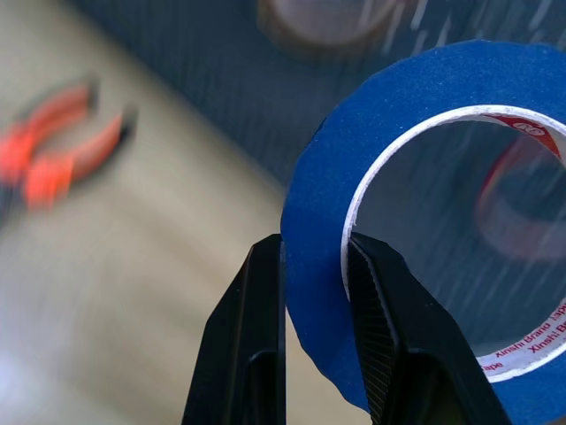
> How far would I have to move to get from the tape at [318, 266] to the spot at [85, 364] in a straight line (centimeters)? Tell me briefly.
roughly 18.6 centimetres
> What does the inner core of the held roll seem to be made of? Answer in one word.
Cardboard
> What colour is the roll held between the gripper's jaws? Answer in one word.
Blue
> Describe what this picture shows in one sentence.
A black gripper holds a roll of blue tape above a light surface and a dark area, with a blurry orange-handled tool off to the left.
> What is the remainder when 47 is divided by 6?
The remainder is 5.
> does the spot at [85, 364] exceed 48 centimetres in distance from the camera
no
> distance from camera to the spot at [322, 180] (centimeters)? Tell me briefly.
Depth: 9.6 centimetres.
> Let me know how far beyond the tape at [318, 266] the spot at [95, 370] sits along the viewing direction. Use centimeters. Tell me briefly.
Just about 11.4 centimetres.
